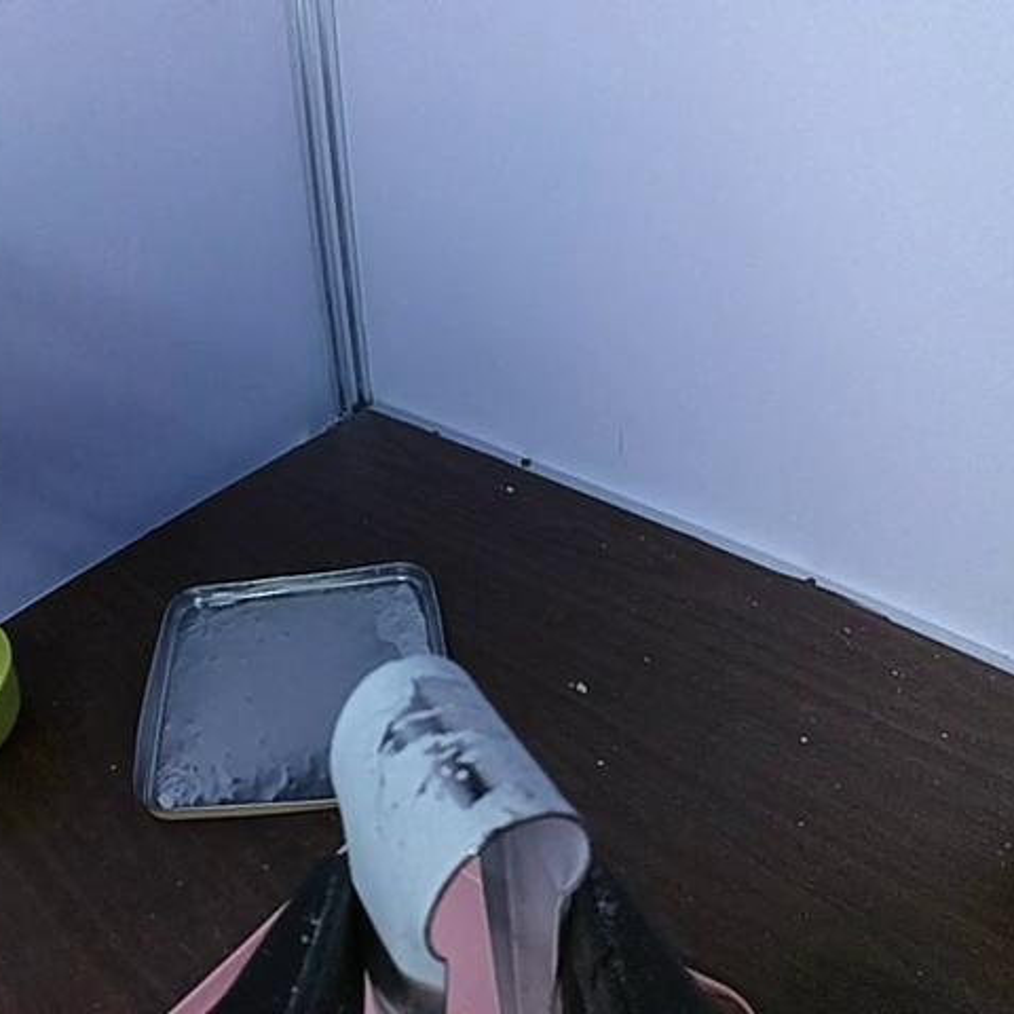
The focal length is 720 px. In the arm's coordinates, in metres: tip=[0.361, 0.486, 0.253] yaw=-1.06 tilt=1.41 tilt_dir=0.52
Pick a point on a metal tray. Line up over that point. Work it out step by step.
Metal tray: pixel (260, 660)
Where the gripper would land: (463, 885)
Gap right in the picture ≈ -0.138 m
Gap up in the picture ≈ 0.265 m
Picture right, in the arm's axes = (cos(yaw), sin(yaw)) = (cos(-1.06), sin(-1.06)) = (0.489, -0.872)
Picture up, in the arm's axes = (-sin(yaw), cos(yaw)) = (0.872, 0.489)
Move = gap right · picture right + gap up · picture up = -0.138 · (0.489, -0.872) + 0.265 · (0.872, 0.489) = (0.164, 0.250) m
Target = tip + move = (0.361, 0.486) + (0.164, 0.250) = (0.525, 0.736) m
Length of the move = √(0.164² + 0.250²) = 0.299 m
Lined up before moving (within 0.02 m)? 0.299 ≥ 0.02, so no
